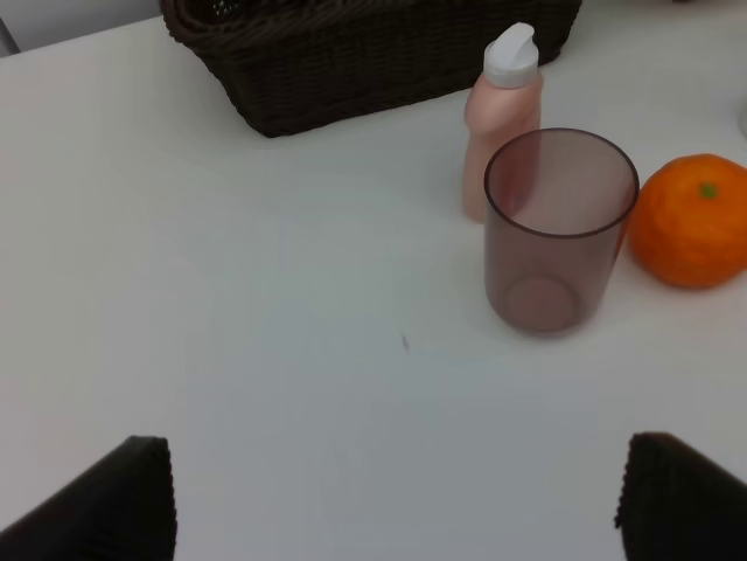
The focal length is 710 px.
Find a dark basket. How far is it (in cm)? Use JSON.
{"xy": [374, 60], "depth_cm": 47.7}
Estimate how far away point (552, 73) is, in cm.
52.8
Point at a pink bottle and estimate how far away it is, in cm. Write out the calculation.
Pixel: (502, 117)
Edges: (465, 121), (540, 124)
Apparent size = √((540 − 465)² + (124 − 121)²) = 75 px
Physical size ≈ 4.5 cm
Distance from the camera = focal length × physical size ÷ apparent size = 710 × 4.5 ÷ 75 = 42.6 cm
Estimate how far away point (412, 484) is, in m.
0.357
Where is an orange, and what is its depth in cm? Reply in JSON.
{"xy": [691, 221], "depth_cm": 38.2}
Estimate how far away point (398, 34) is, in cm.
46.7
